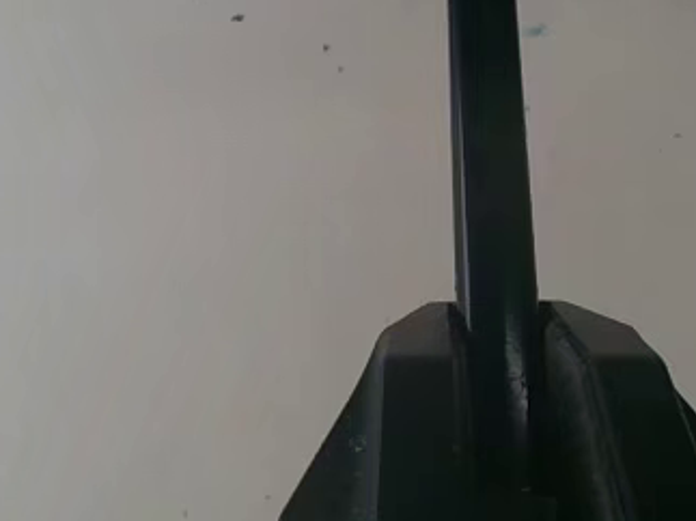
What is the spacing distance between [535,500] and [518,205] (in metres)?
0.033

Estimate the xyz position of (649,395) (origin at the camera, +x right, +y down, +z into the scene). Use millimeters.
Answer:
(25, 11, 70)

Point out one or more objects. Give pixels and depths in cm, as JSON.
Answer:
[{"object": "barrel", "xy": [488, 179], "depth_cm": 9.6}]

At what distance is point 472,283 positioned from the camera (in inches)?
3.61

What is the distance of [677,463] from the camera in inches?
2.54

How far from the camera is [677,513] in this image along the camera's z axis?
0.061 meters

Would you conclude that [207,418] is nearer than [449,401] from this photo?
No

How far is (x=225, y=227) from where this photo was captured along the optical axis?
180 mm

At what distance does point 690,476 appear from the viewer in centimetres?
6.4

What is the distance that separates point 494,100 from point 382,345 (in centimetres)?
3.7

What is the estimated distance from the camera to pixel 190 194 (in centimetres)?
18.6

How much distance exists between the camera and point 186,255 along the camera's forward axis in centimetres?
17.9

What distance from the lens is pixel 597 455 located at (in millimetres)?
68

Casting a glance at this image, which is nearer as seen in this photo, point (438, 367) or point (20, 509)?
point (438, 367)

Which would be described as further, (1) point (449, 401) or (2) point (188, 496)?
(2) point (188, 496)

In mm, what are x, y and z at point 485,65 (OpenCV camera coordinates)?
(17, -23, 101)

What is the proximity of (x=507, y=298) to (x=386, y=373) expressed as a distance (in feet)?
0.075

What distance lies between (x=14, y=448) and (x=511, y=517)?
0.121m
